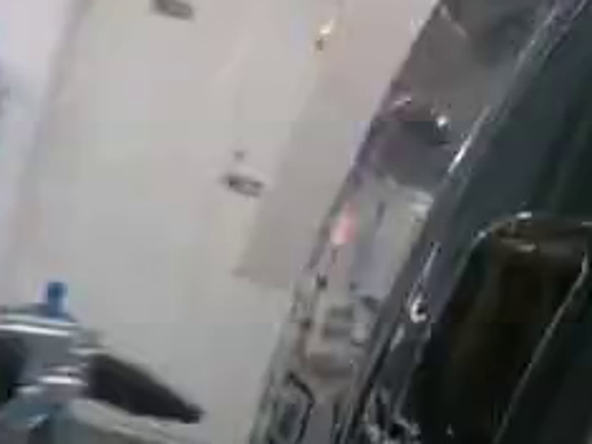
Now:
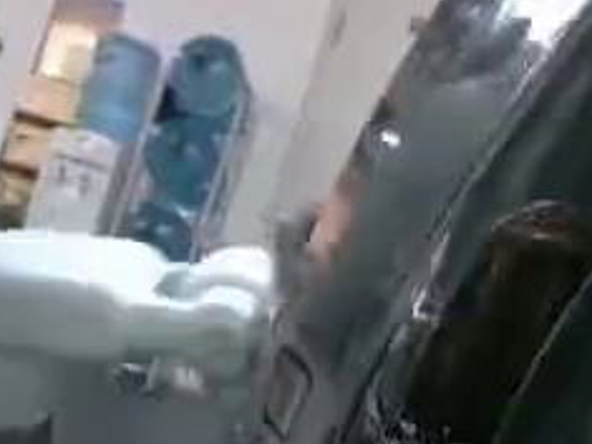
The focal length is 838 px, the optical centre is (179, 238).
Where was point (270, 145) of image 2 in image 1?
[18, 123]
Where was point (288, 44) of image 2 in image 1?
[33, 19]
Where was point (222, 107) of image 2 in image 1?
out of view
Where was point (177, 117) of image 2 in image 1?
out of view
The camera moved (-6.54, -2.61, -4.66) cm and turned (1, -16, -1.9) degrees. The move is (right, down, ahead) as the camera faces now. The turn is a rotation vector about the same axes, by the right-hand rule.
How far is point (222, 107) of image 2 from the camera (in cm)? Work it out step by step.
In image 1: out of view, so can't triangulate
Depth by eye ≈ 349.1 cm
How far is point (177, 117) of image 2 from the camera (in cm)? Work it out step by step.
In image 1: out of view, so can't triangulate
Depth by eye ≈ 352.7 cm
